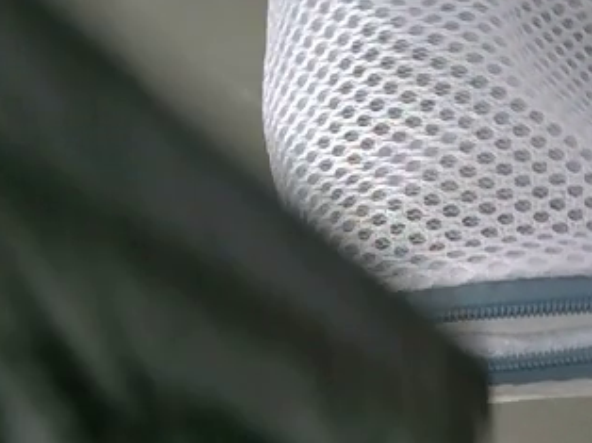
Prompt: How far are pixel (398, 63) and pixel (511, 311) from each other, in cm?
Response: About 5.2 cm.

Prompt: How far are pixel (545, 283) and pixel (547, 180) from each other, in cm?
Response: About 2.3 cm.

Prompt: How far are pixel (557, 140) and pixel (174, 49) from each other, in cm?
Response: About 26.5 cm.

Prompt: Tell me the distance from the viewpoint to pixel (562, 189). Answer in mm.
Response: About 143 mm.

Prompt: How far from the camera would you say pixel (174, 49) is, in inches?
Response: About 14.8 in.

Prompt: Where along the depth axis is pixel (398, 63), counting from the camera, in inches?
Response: About 5.6 in.

